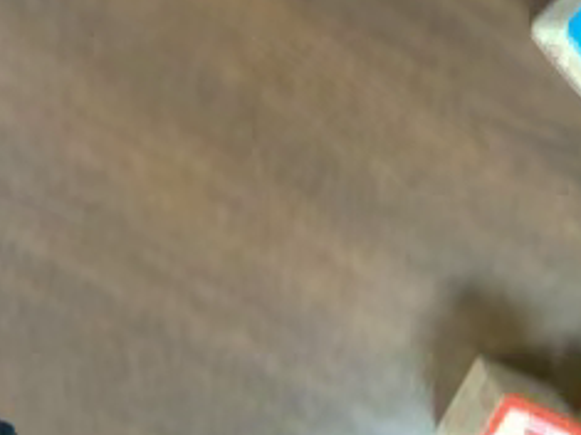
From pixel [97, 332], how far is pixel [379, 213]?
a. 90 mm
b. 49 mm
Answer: a
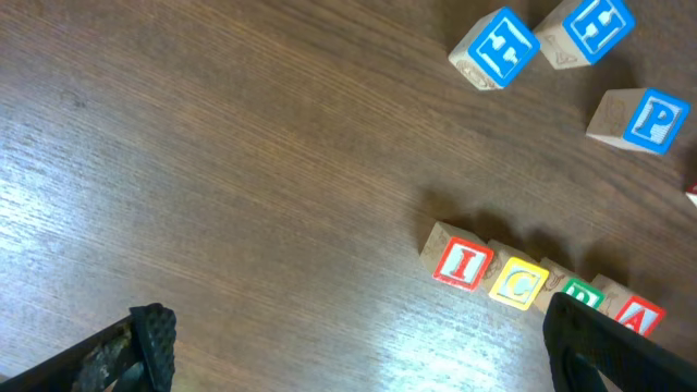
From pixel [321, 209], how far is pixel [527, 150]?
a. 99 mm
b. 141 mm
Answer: b
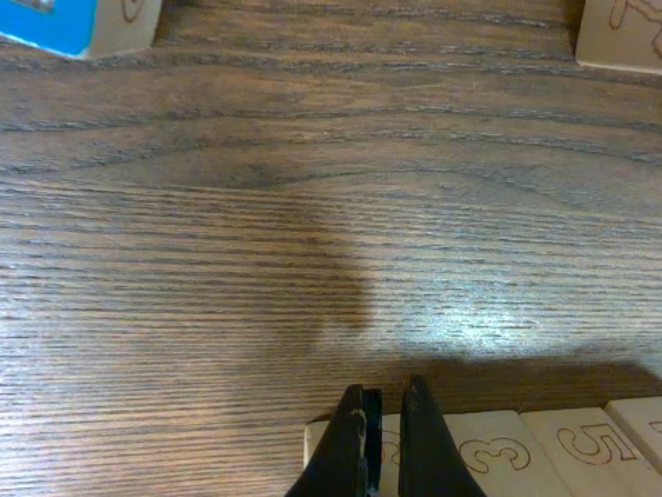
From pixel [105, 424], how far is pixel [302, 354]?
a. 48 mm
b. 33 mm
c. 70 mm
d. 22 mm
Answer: a
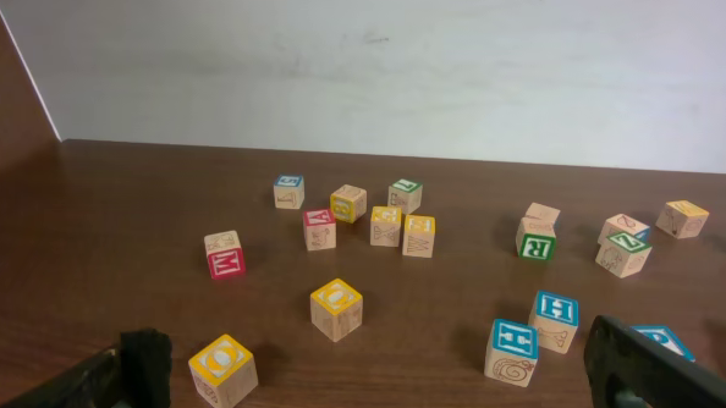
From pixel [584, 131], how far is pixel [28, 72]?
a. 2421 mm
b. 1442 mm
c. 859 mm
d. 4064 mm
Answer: c
